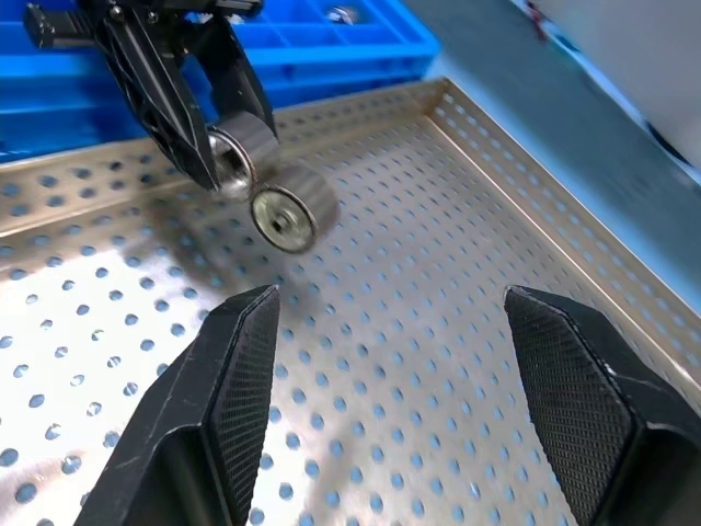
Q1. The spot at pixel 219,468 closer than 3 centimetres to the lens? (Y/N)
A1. N

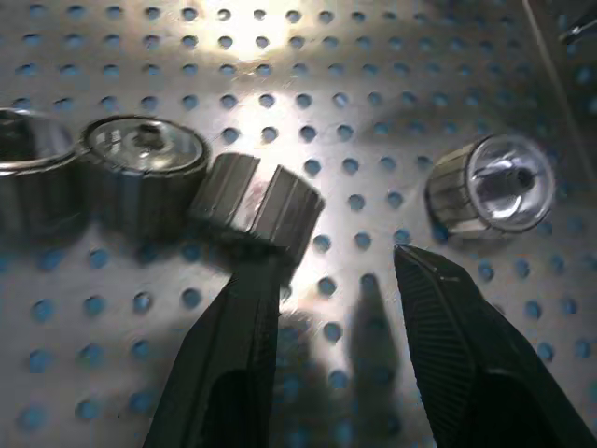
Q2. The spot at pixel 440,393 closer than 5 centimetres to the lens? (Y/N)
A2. N

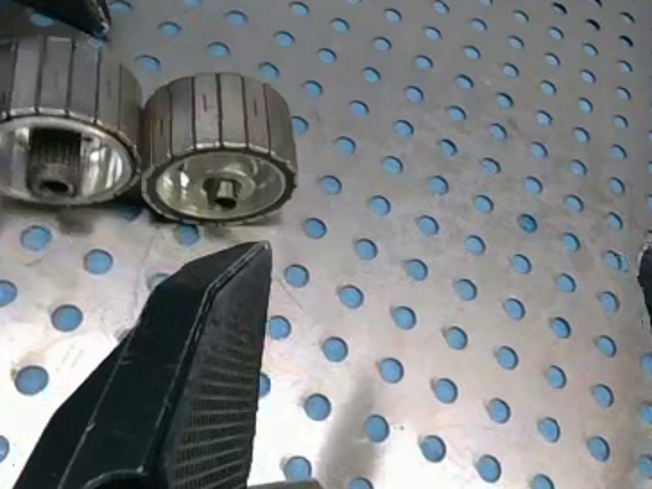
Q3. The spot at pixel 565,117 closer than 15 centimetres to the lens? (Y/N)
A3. N

